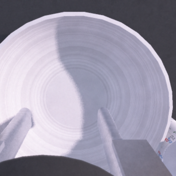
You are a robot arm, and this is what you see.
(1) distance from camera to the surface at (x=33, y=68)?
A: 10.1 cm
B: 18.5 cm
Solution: B
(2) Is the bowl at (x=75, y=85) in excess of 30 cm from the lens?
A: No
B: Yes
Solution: A
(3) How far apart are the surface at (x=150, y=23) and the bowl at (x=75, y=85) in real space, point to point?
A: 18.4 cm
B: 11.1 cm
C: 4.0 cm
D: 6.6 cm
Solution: B
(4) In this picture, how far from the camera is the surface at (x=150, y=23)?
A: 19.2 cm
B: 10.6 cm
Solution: A
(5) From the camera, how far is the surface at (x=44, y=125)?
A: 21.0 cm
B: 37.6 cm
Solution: A
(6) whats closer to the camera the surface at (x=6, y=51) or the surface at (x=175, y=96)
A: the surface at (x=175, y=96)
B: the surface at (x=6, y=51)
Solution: B
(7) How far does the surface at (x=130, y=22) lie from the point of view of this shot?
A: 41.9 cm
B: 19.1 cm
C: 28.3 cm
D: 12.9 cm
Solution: B
